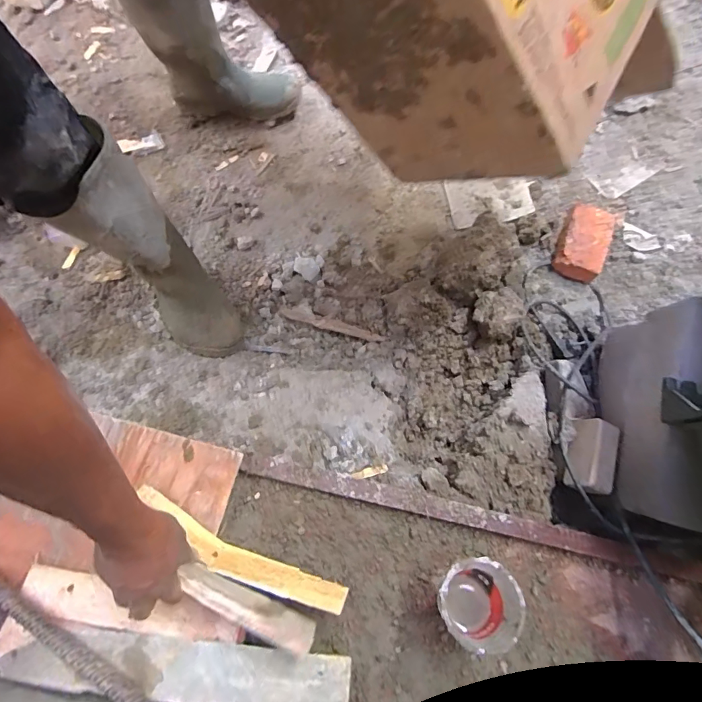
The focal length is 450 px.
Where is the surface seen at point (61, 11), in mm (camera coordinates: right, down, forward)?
(-716, -840, 1105)

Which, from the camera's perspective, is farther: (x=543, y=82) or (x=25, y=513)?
(x=25, y=513)

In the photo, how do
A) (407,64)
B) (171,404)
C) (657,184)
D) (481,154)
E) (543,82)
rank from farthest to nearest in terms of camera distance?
(657,184)
(171,404)
(481,154)
(407,64)
(543,82)

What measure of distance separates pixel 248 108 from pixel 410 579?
974 mm

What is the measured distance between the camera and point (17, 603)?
0.517 metres

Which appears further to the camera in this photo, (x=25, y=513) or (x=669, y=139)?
(x=669, y=139)

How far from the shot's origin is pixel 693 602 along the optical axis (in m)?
0.620

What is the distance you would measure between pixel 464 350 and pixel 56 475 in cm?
64.3

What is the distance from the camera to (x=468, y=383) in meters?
0.795

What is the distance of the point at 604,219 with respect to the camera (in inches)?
35.41

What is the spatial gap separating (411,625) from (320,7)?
2.341 feet

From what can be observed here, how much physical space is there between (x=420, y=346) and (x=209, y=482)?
0.429 m

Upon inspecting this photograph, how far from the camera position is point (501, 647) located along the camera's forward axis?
0.490m

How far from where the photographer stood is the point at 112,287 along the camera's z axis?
84.8 cm

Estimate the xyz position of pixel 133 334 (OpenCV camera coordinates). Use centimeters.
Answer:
(-38.0, -2.9, 78.0)

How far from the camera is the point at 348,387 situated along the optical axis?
0.724 m

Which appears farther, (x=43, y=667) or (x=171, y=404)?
(x=171, y=404)

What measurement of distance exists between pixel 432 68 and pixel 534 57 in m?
0.095

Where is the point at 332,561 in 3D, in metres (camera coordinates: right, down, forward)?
(-0.025, 0.282, 0.598)

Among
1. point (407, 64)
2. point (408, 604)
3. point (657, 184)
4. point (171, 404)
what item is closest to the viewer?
point (407, 64)

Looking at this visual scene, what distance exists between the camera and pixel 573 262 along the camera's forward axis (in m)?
0.855

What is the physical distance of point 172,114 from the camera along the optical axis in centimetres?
99.5

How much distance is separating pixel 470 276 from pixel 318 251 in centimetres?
30.5
